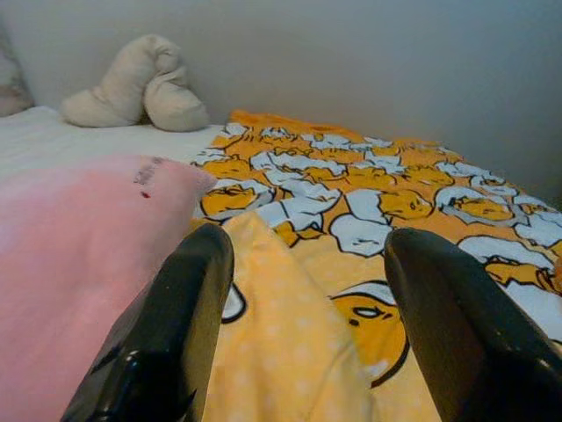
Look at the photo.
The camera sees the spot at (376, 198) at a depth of 0.71 m.
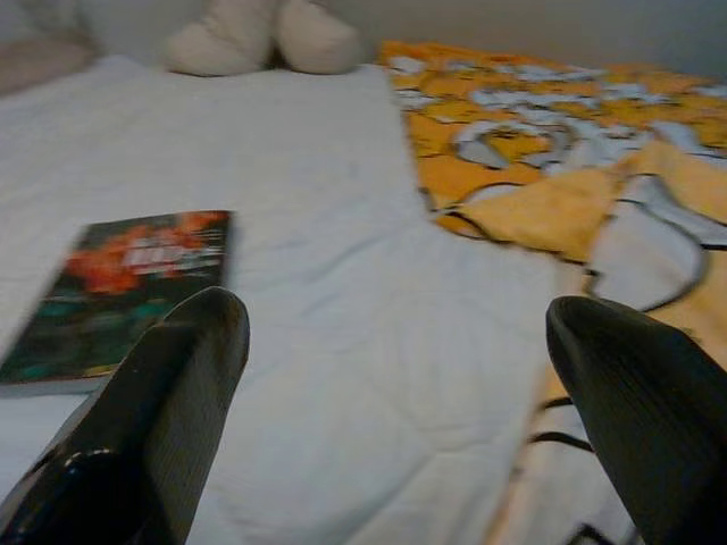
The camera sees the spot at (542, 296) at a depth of 0.37 m.
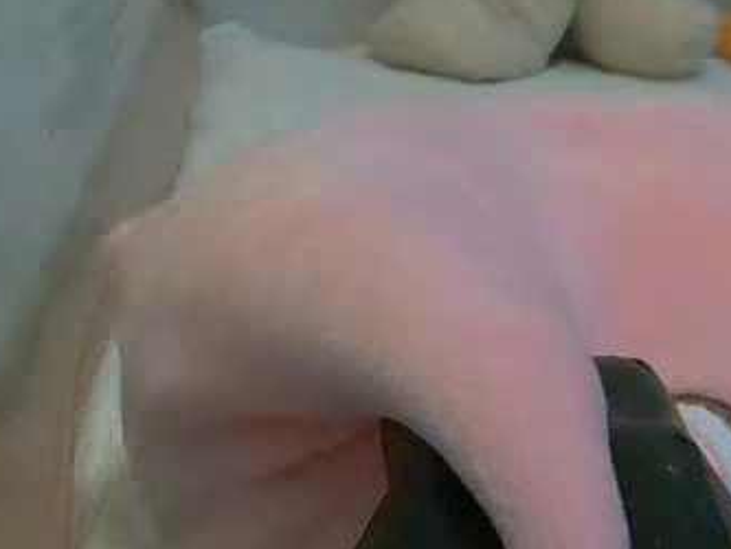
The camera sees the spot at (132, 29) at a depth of 0.85 m.
